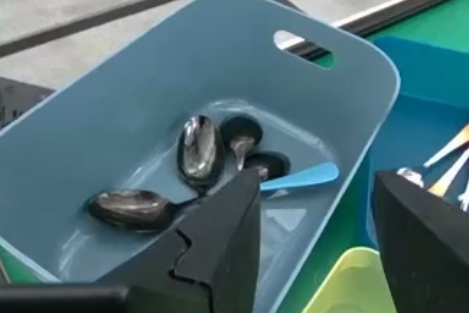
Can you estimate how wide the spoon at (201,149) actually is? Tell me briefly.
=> The spoon at (201,149) is roughly 0.039 meters across.
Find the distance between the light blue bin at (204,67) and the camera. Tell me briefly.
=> The z-distance from the camera to the light blue bin at (204,67) is 0.415 meters.
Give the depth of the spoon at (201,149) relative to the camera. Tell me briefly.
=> From the viewpoint of this photo, the spoon at (201,149) is 0.398 meters away.
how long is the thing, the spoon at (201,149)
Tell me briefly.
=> The real-world length of the spoon at (201,149) comes to approximately 0.067 meters.
